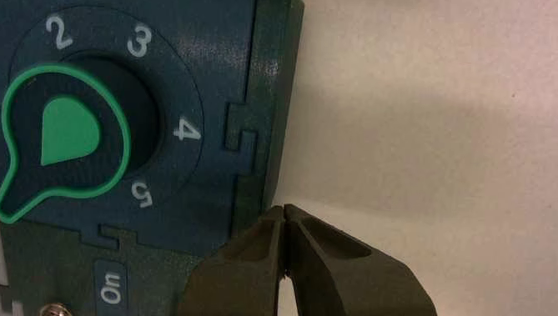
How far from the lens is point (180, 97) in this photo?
0.12m

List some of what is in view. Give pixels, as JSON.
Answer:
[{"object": "green dial", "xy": [64, 143]}]

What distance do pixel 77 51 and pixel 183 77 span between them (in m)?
0.04

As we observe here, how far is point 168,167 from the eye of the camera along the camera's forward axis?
12.3cm

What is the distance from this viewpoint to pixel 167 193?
0.415ft

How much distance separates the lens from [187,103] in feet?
0.38

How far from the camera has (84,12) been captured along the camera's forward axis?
0.366 ft

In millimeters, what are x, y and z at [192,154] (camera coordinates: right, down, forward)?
(-30, -1, 121)

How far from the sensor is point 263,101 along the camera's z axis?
4.47 inches

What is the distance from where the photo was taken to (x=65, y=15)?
11.2 centimetres

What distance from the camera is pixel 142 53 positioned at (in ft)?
0.37

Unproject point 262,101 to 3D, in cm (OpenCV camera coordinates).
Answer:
(-0.5, -1.8, 11.4)
